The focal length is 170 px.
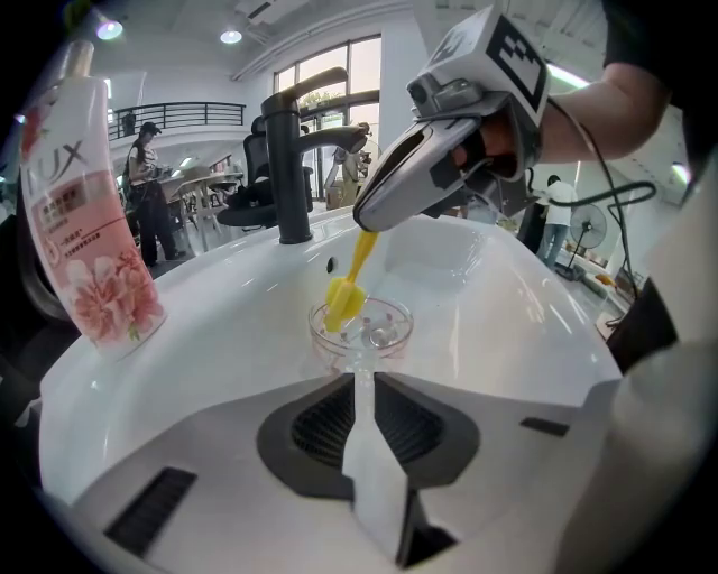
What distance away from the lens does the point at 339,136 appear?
13.4 centimetres

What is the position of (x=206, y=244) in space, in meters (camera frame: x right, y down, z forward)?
(-1.556, -0.432, 1.317)

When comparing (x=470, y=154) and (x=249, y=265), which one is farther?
(x=249, y=265)

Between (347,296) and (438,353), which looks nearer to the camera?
(347,296)

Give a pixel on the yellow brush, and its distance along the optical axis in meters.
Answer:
(342,301), 0.159 meters

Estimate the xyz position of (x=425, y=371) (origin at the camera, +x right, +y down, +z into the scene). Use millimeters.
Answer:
(81, 107, 194)

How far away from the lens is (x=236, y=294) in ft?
0.390

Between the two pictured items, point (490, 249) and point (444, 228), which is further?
point (444, 228)

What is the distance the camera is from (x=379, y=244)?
0.353 m

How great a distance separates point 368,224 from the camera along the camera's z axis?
4.77 inches

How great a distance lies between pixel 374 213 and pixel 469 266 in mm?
313

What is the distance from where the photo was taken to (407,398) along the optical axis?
0.228 ft

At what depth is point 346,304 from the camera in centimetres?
16.2

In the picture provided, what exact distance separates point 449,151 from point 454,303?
271 mm

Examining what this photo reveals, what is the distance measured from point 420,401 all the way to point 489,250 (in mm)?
335

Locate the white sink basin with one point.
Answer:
(528, 303)

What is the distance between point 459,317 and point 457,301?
45 millimetres

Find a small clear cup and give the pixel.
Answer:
(381, 326)

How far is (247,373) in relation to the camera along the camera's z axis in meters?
0.111

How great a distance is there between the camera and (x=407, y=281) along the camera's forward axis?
0.354 m
